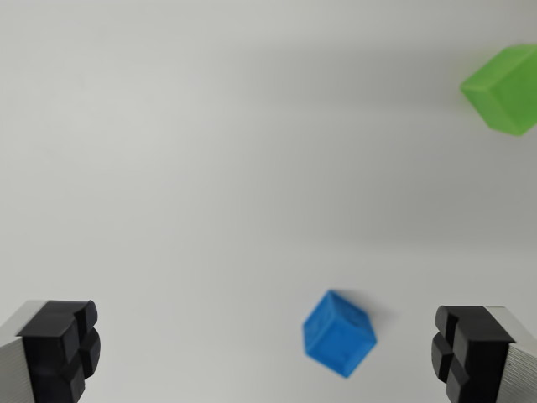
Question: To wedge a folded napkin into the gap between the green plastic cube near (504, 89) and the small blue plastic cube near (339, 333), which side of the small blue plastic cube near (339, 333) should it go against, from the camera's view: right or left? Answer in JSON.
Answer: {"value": "right"}

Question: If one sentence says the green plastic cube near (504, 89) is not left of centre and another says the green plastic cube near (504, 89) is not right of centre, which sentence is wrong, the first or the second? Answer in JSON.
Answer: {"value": "the second"}

